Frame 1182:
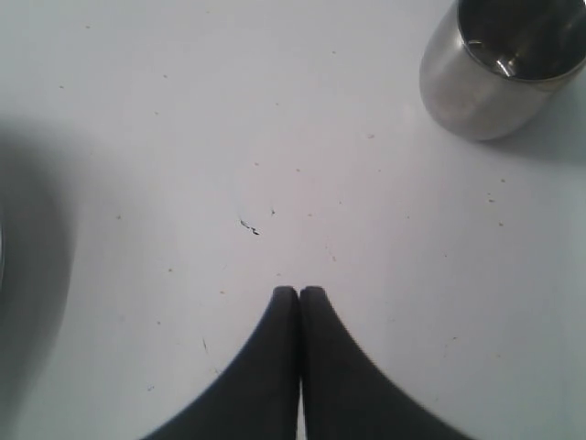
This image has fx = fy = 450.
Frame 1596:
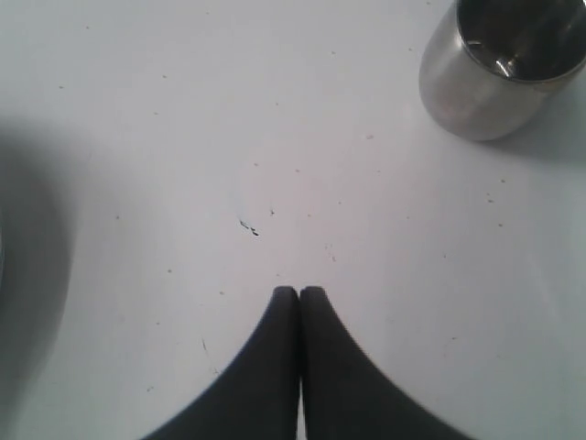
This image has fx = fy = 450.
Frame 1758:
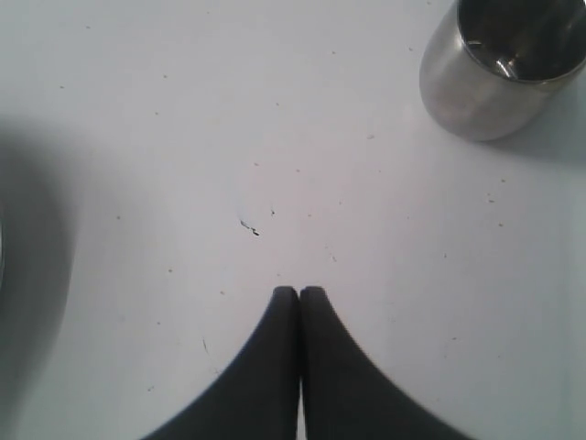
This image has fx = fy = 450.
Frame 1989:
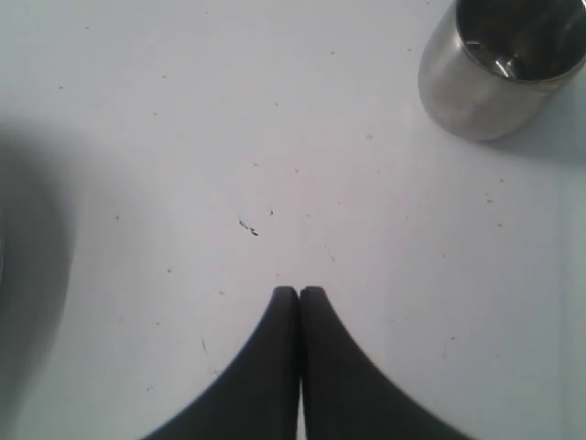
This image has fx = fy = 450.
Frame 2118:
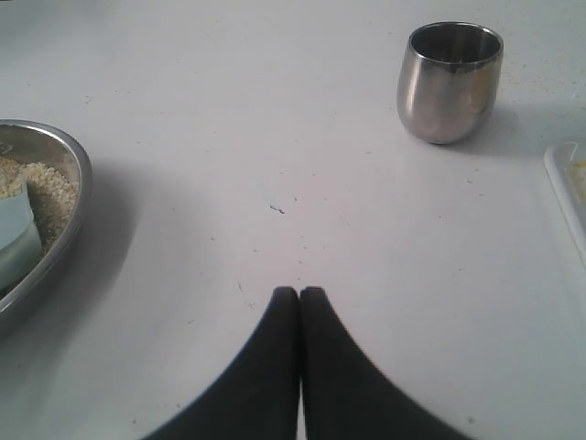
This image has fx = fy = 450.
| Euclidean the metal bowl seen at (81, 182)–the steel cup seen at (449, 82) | 25.9 centimeters |
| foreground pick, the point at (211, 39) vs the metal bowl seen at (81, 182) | the metal bowl seen at (81, 182) |
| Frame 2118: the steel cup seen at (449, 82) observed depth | 31.4 centimeters |
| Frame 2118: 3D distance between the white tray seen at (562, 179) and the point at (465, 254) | 10.1 centimeters |
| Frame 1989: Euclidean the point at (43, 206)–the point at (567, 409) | 31.1 centimeters |
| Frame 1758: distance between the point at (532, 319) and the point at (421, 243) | 7.0 centimeters |
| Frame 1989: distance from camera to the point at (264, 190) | 27.3 centimeters |
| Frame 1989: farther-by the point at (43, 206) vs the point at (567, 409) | 4.1 centimeters |
